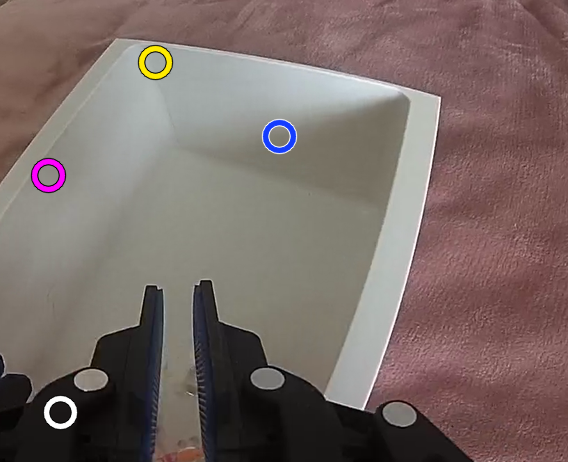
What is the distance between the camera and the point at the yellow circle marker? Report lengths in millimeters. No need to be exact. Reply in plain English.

The point at the yellow circle marker has a depth from the camera of 224 millimetres.

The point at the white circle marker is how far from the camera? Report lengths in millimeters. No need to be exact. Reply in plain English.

Looking through the camera, the point at the white circle marker is about 64 millimetres away.

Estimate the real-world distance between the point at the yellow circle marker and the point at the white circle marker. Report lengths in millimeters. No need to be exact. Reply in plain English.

The real-world distance between the point at the yellow circle marker and the point at the white circle marker is approximately 210 millimetres.

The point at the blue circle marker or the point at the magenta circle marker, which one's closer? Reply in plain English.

Between the point at the blue circle marker and the point at the magenta circle marker, the nearer to the camera turns out to be the point at the magenta circle marker.

